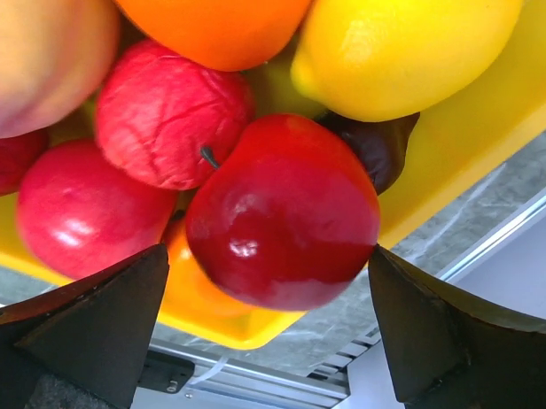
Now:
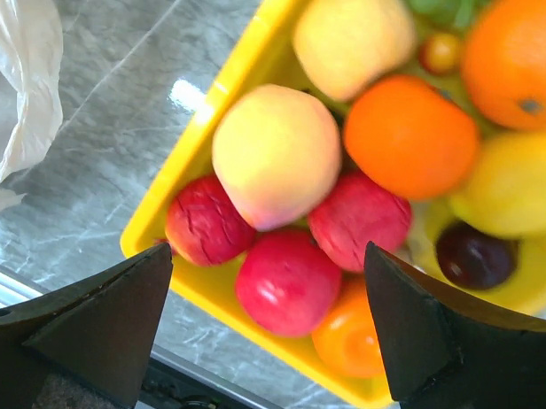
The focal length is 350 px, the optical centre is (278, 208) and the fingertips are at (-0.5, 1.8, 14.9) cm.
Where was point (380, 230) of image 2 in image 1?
[186, 127]
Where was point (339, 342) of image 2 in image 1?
[190, 282]
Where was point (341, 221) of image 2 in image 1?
[122, 118]
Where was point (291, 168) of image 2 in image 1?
out of view
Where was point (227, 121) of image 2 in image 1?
out of view
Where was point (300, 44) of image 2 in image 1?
out of view
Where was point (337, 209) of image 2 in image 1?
[116, 99]
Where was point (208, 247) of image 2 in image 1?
out of view
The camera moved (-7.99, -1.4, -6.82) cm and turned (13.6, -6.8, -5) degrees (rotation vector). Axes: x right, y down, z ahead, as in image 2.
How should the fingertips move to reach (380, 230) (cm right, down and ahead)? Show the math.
Match in image 1: (186, 127)
Lens distortion: small
Corrected for the turn = (186, 127) rotated by (-13.6, 6.8, 5) degrees = (235, 207)
Disparity in x = 235 − 380 = -145 px
Pixels from centre = 235 − 278 = -43 px
Depth = (focal length × move right − pixels from centre × move ahead) / disparity = (350 × (-7.99) − (-43) × (-6.82)) / (-145) = (-2796.5 − 293.26) / (-145) = -3089.76 / (-145) = 21.3 cm
Right of the camera = (x − centre x) × depth / focal length = (380 − 278) × 21.3 / 350 = 6.2 cm
Down from the camera = (y − centre y) × depth / focal length = (230 − 208) × 21.3 / 350 = 1.3 cm
Offset = (right, down, depth) − fingertips = (6.2, 1.3, 21.3) − (-0.5, 1.8, 14.9) = (6.7, -0.5, 6.4) cm
Between the fingers? no
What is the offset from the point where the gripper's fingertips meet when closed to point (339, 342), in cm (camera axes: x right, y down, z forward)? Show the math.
Match in image 1: (190, 282)
Lens distortion: small
Corrected for the turn = (190, 282) rotated by (-13.6, 6.8, 5) degrees = (218, 365)
Disparity in x = 218 − 339 = -121 px
Pixels from centre = 218 − 278 = -60 px
Depth = (focal length × move right − pixels from centre × move ahead) / disparity = (350 × (-7.99) − (-60) × (-6.82)) / (-121) = (-2796.5 − 409.2) / (-121) = -3205.7 / (-121) = 26.5 cm
Right of the camera = (x − centre x) × depth / focal length = (339 − 278) × 26.5 / 350 = 4.6 cm
Down from the camera = (y − centre y) × depth / focal length = (342 − 208) × 26.5 / 350 = 10.1 cm
Offset = (right, down, depth) − fingertips = (4.6, 10.1, 26.5) − (-0.5, 1.8, 14.9) = (5.1, 8.3, 11.6) cm
Between the fingers? no
